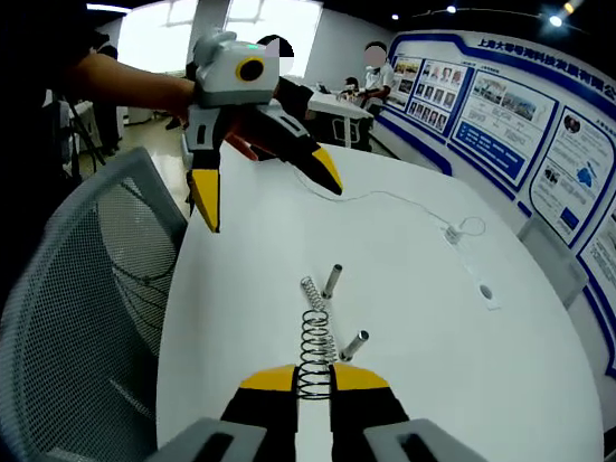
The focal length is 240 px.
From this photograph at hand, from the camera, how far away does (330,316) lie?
0.296 meters

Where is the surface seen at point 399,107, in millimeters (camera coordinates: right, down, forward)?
(1553, -2181, 3482)

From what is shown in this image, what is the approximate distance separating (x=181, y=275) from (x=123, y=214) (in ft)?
0.417

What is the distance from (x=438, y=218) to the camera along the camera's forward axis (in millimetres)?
608

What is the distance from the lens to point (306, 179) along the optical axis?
0.590 m

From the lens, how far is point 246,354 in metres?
0.233

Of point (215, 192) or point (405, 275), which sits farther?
point (405, 275)

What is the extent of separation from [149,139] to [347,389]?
3.745m

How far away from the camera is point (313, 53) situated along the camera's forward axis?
11.632 feet

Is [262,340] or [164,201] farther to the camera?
[164,201]

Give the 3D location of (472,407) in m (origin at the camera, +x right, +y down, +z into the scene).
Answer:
(0.236, 0.246, 0.201)

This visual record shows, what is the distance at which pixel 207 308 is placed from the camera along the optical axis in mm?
267

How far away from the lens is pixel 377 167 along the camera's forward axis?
0.801m

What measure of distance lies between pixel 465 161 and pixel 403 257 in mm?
2586

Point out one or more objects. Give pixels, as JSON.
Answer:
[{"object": "grey mesh chair", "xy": [78, 314]}]

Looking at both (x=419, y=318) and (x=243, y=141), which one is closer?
(x=243, y=141)

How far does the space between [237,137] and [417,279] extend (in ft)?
1.214

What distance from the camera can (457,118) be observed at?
224.9 centimetres
